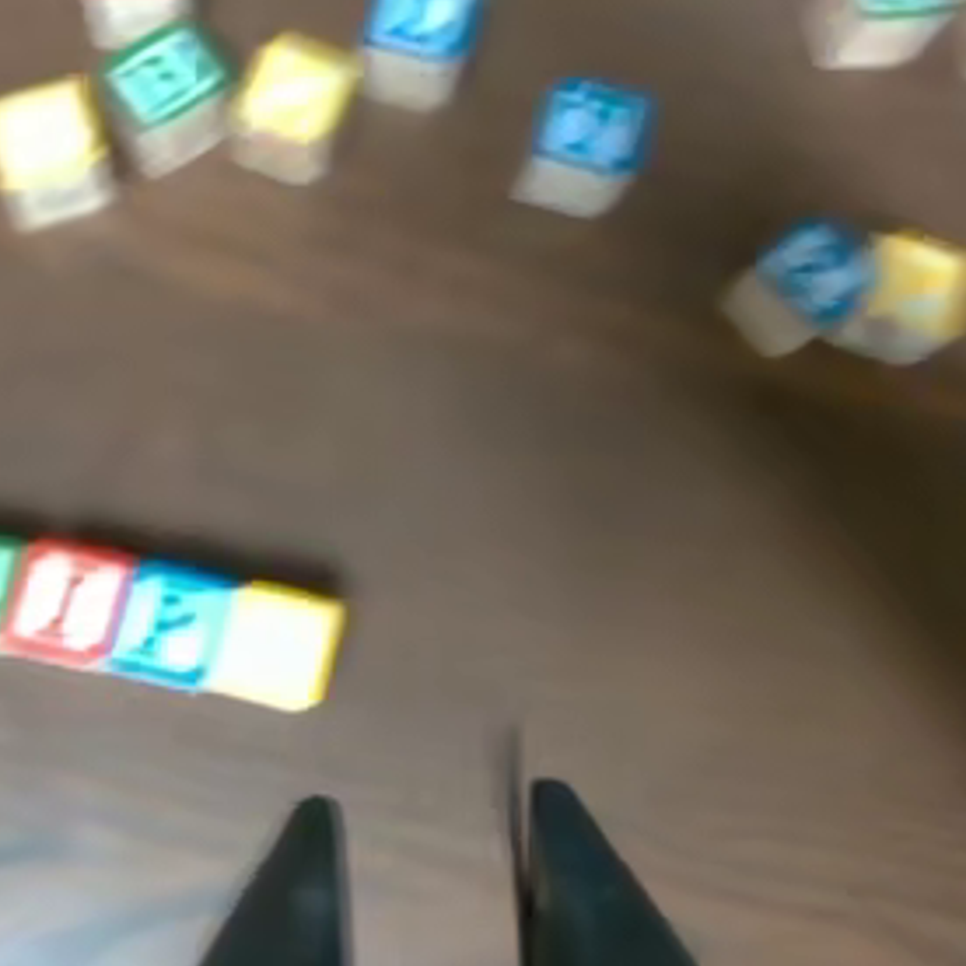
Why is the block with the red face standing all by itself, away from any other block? It isn't by itself; the block with the red face is in a row touching other blocks.
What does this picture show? A blurry view of small colourful letter blocks scattered and lined up on a brownish surface, with two dark gripper fingers at the bottom.
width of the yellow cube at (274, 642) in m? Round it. It measures about 0.03 m.
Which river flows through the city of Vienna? The Danube flows through Vienna.
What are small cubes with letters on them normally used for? Playing and spelling words
